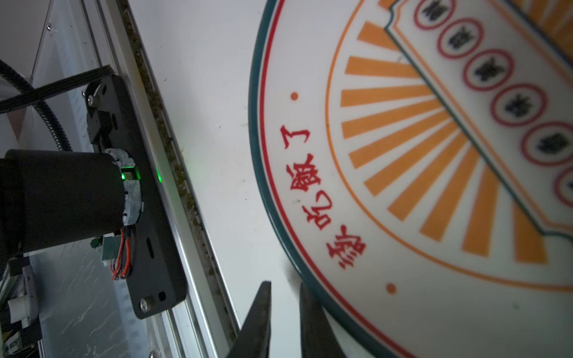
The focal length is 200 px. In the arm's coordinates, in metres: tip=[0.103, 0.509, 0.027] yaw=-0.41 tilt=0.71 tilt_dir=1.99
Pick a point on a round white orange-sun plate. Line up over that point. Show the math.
Round white orange-sun plate: at (410, 101)
Spot straight below the gripper: (295, 280)
Error right in the image ≈ 0.051 m
Error up in the image ≈ 0.077 m
Image right, in the arm's axes = (cos(yaw), sin(yaw)) = (cos(-0.41), sin(-0.41)) = (0.917, -0.399)
Image up, in the arm's axes = (-sin(yaw), cos(yaw)) = (0.399, 0.917)
Move = error right * image right + error up * image up = 0.051 * (0.917, -0.399) + 0.077 * (0.399, 0.917) = (0.077, 0.050) m
New position = tip + move = (0.103, 0.509) + (0.077, 0.050) = (0.180, 0.559) m
Distance to move = sqrt(0.077^2 + 0.050^2) = 0.092 m
Lined up to begin with (within 0.02 m)? 0.092 >= 0.02, so no
